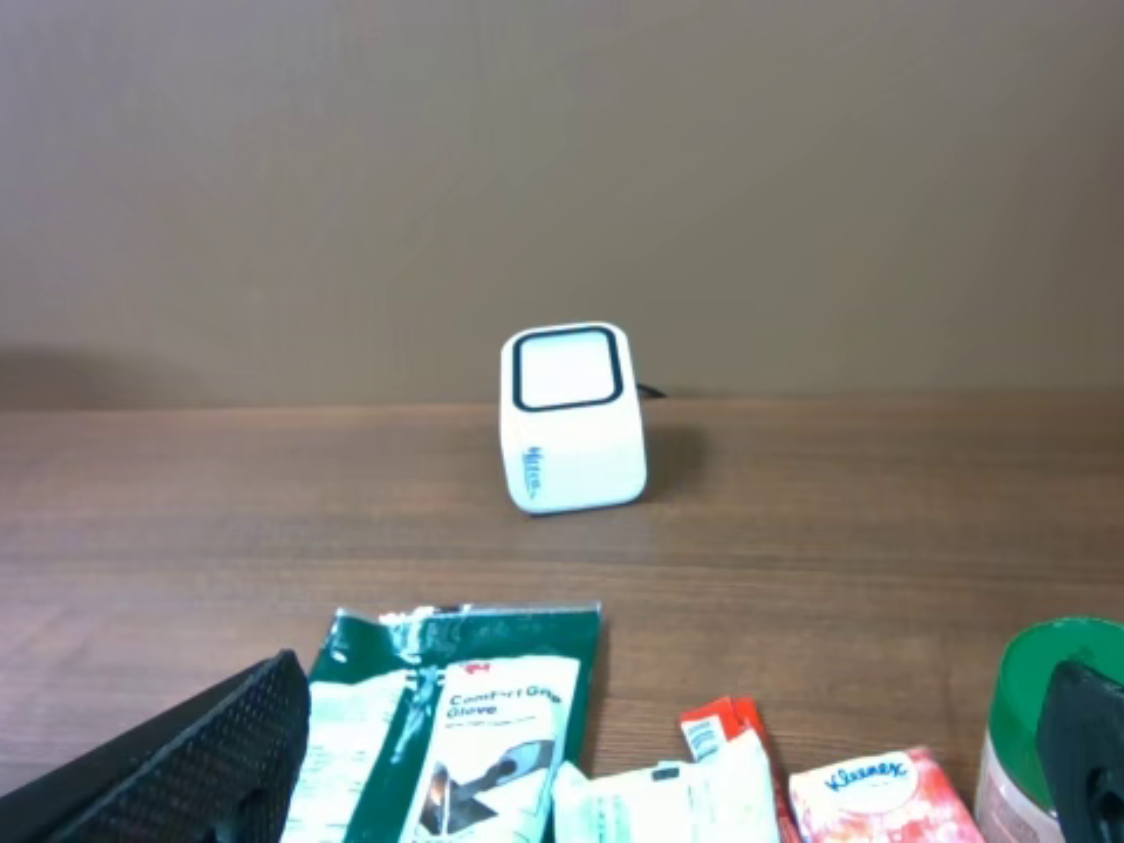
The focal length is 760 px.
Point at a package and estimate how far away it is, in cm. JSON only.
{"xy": [881, 797], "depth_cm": 25.7}
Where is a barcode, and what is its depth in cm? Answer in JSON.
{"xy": [698, 729], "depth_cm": 31.7}
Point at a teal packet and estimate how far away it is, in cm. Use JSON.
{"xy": [450, 687], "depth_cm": 34.1}
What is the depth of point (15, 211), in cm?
63.8
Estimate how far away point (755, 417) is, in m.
0.60
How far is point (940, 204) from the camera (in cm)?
54.6
